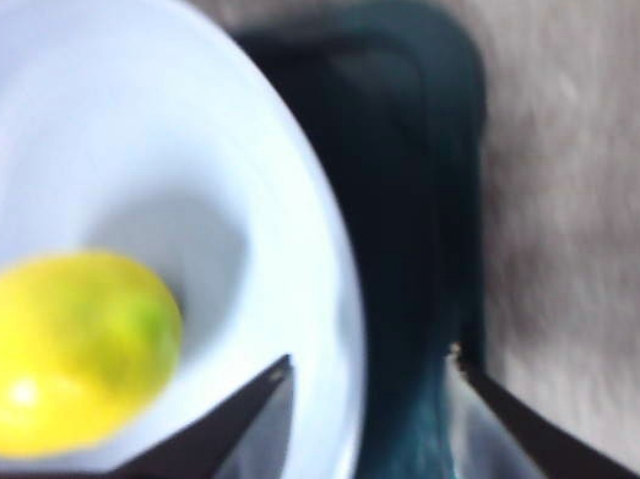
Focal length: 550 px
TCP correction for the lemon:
72 millimeters left, then 6 millimeters up
